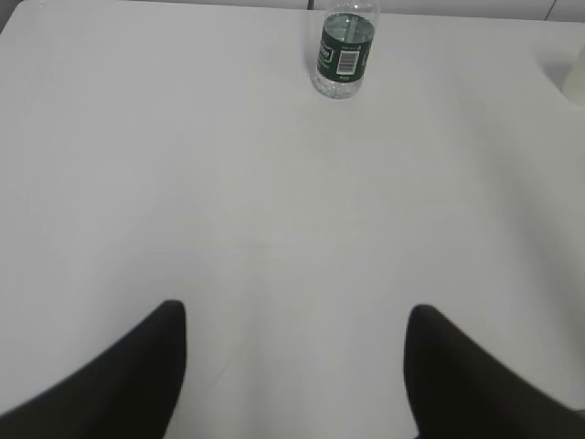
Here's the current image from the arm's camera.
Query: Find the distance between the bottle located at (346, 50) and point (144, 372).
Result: It comes to 461 mm.
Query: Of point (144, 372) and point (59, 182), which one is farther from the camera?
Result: It's point (59, 182).
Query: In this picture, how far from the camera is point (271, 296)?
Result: 371 mm from the camera.
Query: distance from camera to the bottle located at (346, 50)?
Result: I'd say 495 mm.
